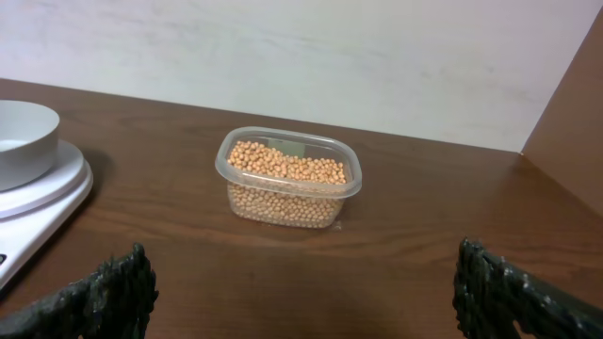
**Question:** How far is the beans at (286, 169) from the end of the gripper fingers?
**Answer:** 10.2 in

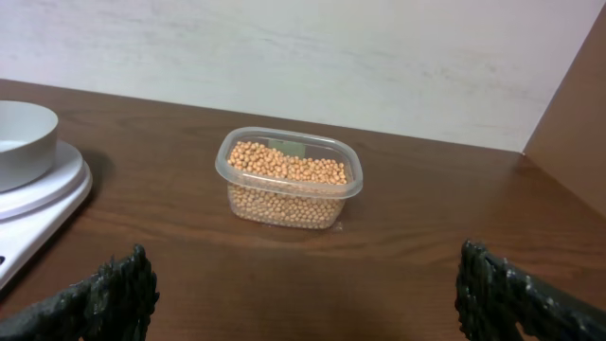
**Question:** How far is the beans at (284, 169) from the end of the gripper fingers?
**Answer:** 10.2 in

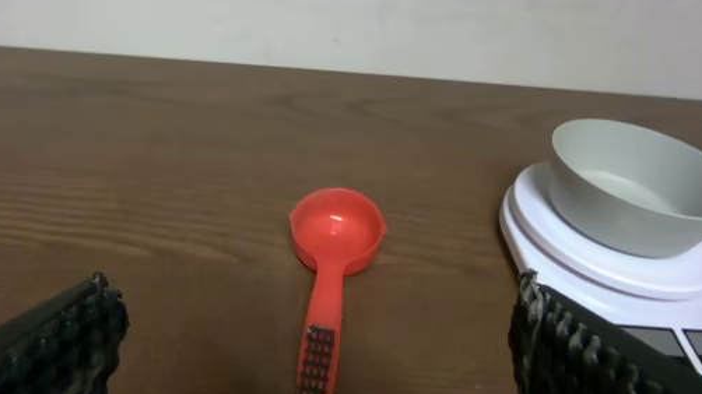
**Question:** How far is the red scoop at (333, 245) from the end of the gripper fingers?
**Answer:** 9.2 in

